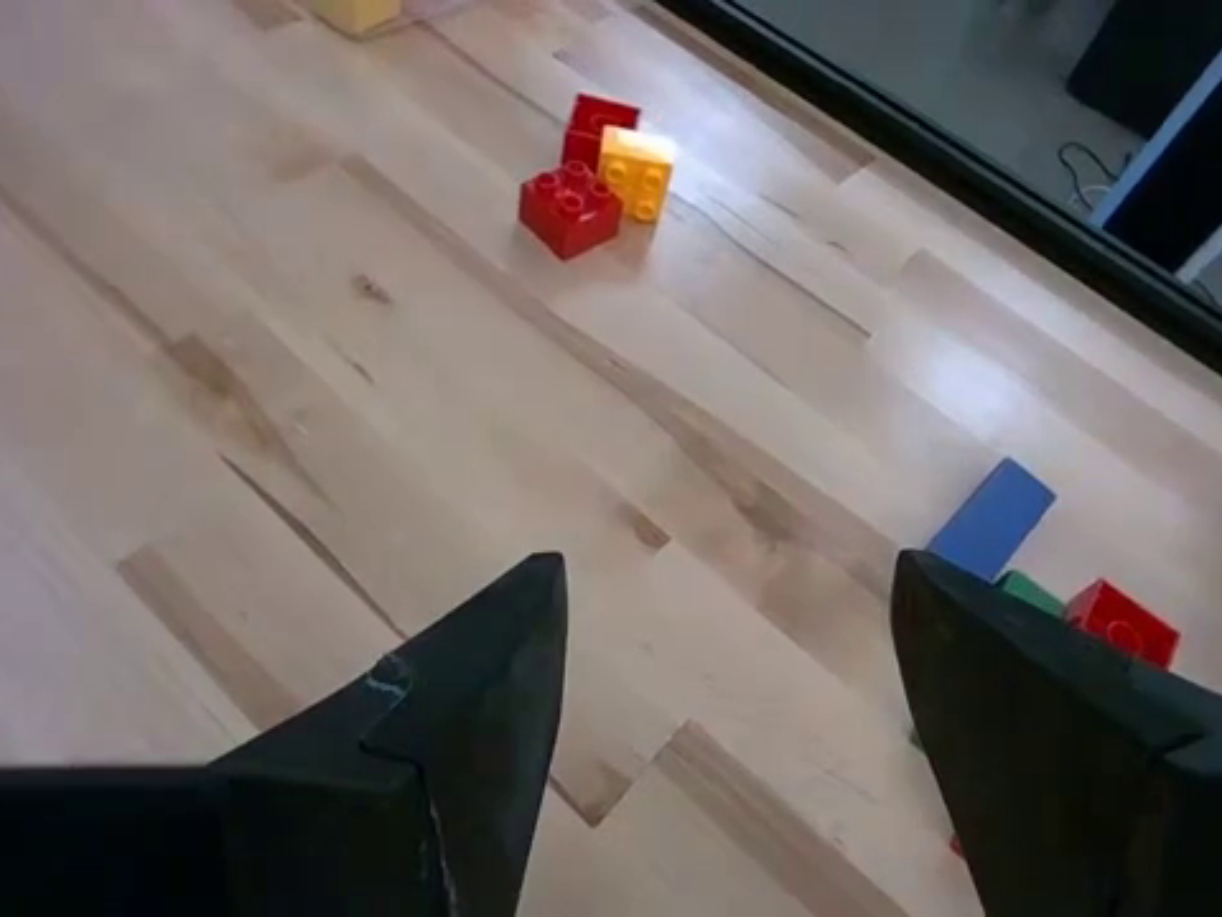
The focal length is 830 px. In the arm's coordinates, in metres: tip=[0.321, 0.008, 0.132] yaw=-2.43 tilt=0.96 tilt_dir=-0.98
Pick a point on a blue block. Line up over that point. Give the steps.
Blue block: pixel (999, 513)
Where the gripper would land: (613, 813)
Offset right in the picture ≈ 0.139 m
Offset up in the picture ≈ 0.107 m
Picture right, in the arm's axes = (cos(yaw), sin(yaw)) = (cos(-2.43), sin(-2.43)) = (-0.757, -0.653)
Picture up, in the arm's axes = (-sin(yaw), cos(yaw)) = (0.653, -0.757)
Move = offset right * picture right + offset up * picture up = 0.139 * (-0.757, -0.653) + 0.107 * (0.653, -0.757) = (-0.035, -0.172) m
New position = tip + move = (0.321, 0.008) + (-0.035, -0.172) = (0.286, -0.164) m
Distance to move = sqrt((-0.035)^2 + (-0.172)^2) = 0.176 m
Already lined up (within 0.02 m)? 0.176 >= 0.02, so no
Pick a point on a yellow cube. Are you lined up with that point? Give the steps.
Yellow cube: pixel (637, 154)
Where the gripper would land: (613, 813)
Offset right in the picture ≈ -0.003 m
Offset up in the picture ≈ 0.258 m
Picture right, in the arm's axes = (cos(yaw), sin(yaw)) = (cos(-2.43), sin(-2.43)) = (-0.757, -0.653)
Picture up, in the arm's axes = (-sin(yaw), cos(yaw)) = (0.653, -0.757)
Move = offset right * picture right + offset up * picture up = -0.003 * (-0.757, -0.653) + 0.258 * (0.653, -0.757) = (0.171, -0.193) m
New position = tip + move = (0.321, 0.008) + (0.171, -0.193) = (0.492, -0.185) m
Distance to move = sqrt(0.171^2 + (-0.193)^2) = 0.258 m
Lined up (within 0.02 m)? 0.258 >= 0.02, so no
